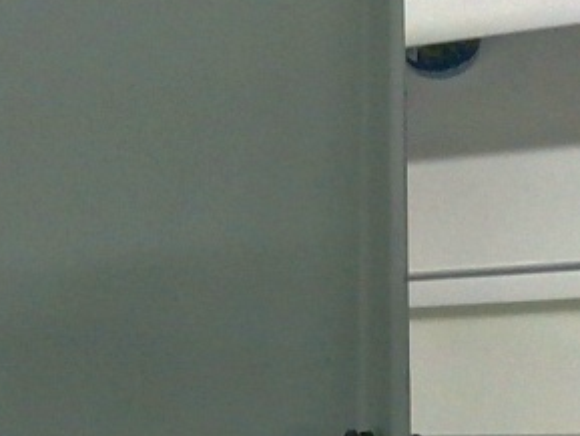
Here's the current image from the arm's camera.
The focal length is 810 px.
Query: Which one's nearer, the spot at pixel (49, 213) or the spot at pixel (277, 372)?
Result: The spot at pixel (277, 372)
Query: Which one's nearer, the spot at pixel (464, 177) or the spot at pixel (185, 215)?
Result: The spot at pixel (185, 215)
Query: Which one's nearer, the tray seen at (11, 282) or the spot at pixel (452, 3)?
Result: The tray seen at (11, 282)
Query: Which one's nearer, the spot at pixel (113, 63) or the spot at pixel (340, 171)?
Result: The spot at pixel (340, 171)
